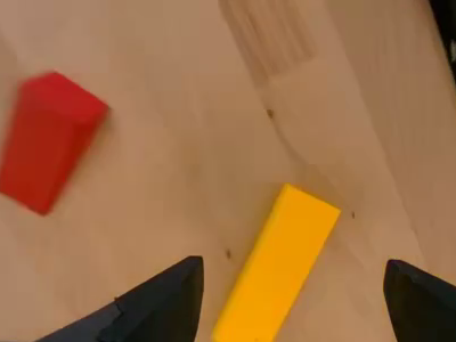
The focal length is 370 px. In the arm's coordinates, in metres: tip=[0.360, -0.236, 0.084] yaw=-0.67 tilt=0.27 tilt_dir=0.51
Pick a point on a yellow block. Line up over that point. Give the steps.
Yellow block: at (277, 270)
Where the gripper would land: (261, 229)
Offset right in the picture ≈ 0.009 m
Offset up in the picture ≈ -0.022 m
Picture right, in the arm's axes = (cos(yaw), sin(yaw)) = (cos(-0.67), sin(-0.67)) = (0.784, -0.621)
Picture up, in the arm's axes = (-sin(yaw), cos(yaw)) = (0.621, 0.784)
Move = offset right × picture right + offset up × picture up = 0.009 × (0.784, -0.621) + (-0.022) × (0.621, 0.784) = (-0.007, -0.023) m
Goal = tip + move = (0.360, -0.236) + (-0.007, -0.023) = (0.353, -0.259) m
Distance to move = √((-0.007)² + (-0.023)²) = 0.024 m
Lined up before the move (within 0.02 m)? 0.024 ≥ 0.02, so no
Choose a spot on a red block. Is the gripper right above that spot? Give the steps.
Red block: at (48, 139)
Where the gripper would land: (261, 229)
Offset right in the picture ≈ -0.098 m
Offset up in the picture ≈ 0.045 m
Picture right, in the arm's axes = (cos(yaw), sin(yaw)) = (cos(-0.67), sin(-0.67)) = (0.784, -0.621)
Picture up, in the arm's axes = (-sin(yaw), cos(yaw)) = (0.621, 0.784)
Move = offset right × picture right + offset up × picture up = -0.098 × (0.784, -0.621) + 0.045 × (0.621, 0.784) = (-0.049, 0.096) m
Goal = tip + move = (0.360, -0.236) + (-0.049, 0.096) = (0.311, -0.140) m
Distance to move = √((-0.049)² + 0.096²) = 0.108 m
Lined up (within 0.02 m)? 0.108 ≥ 0.02, so no
